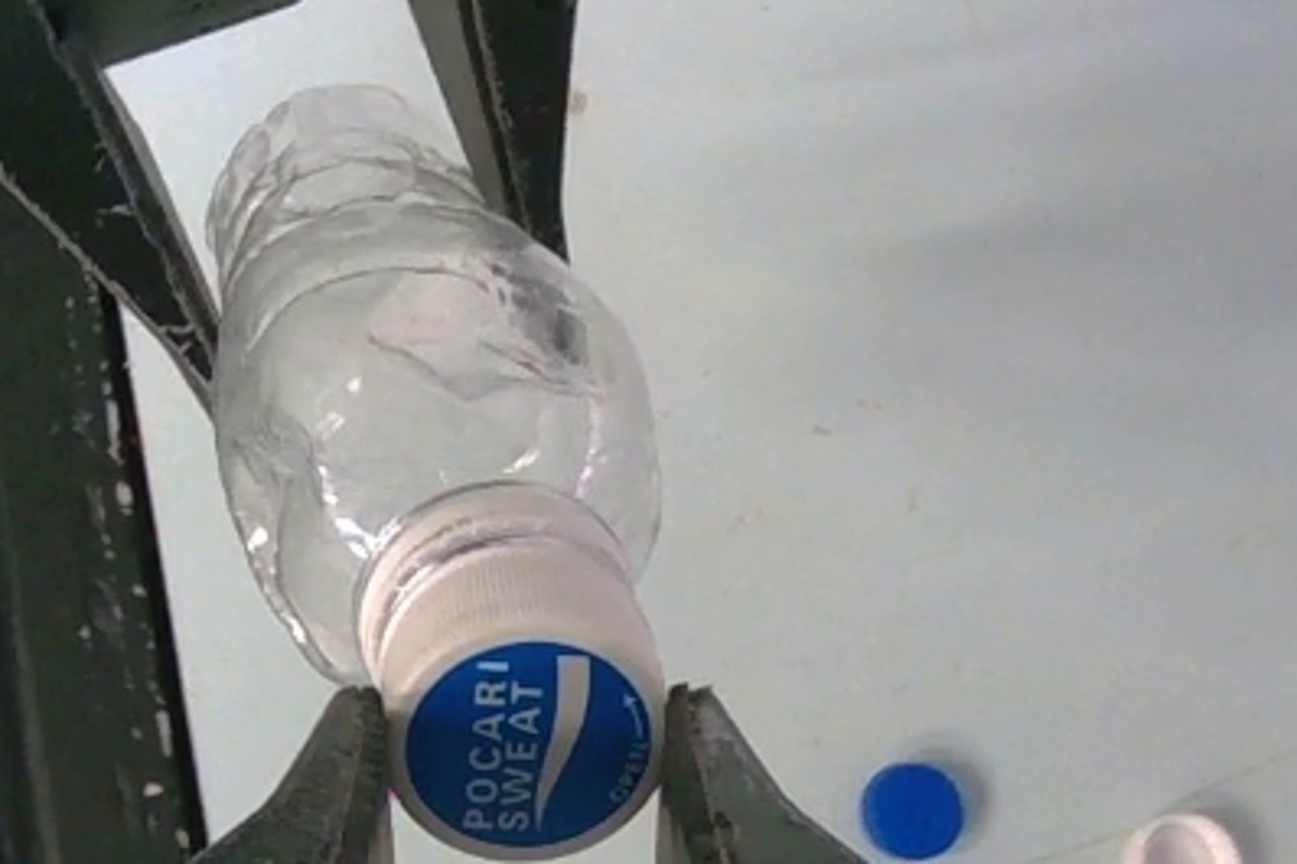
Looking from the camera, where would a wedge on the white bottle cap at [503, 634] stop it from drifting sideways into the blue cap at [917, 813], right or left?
right
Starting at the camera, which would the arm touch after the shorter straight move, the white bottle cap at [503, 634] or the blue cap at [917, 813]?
the white bottle cap
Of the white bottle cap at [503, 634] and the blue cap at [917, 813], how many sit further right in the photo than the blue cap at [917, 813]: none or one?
none
